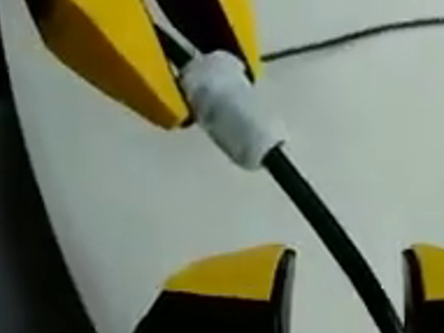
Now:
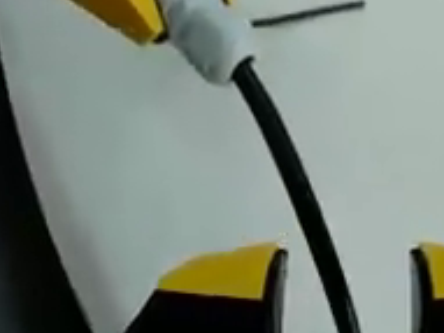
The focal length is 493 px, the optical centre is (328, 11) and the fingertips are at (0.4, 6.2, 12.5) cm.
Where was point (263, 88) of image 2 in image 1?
[294, 170]
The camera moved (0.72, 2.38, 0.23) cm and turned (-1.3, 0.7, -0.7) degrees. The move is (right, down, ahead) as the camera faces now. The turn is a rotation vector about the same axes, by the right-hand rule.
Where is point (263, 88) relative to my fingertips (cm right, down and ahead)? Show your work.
In image 1: (294, 170)
Lens distortion: too large to triangulate
Depth ~ 12.2 cm
Right of the camera = (x - centre x) * depth / focal length = (263 - 328) * 12.2 / 493 = -1.6 cm
Down from the camera = (y - centre y) * depth / focal length = (88 - 11) * 12.2 / 493 = 1.9 cm
From the fingertips = (right, down, depth) - fingertips = (-1.6, 1.9, 12.2) - (0.4, 6.2, 12.5) = (-2.0, -4.3, -0.3) cm
If I closed now, would that point be between the fingertips? no
